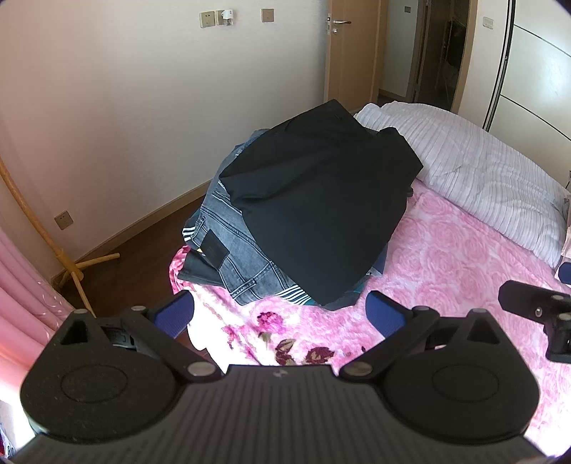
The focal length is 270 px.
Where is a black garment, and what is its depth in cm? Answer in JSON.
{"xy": [316, 184], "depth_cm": 45.4}
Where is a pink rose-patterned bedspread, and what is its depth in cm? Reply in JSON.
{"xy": [449, 263], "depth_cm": 63.6}
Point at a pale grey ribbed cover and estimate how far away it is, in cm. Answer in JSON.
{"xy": [486, 177], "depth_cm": 77.4}
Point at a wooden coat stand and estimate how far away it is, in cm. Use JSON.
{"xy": [72, 268], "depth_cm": 97.7}
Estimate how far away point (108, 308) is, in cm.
111.3
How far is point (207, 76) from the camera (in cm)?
122.8
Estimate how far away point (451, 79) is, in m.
3.241
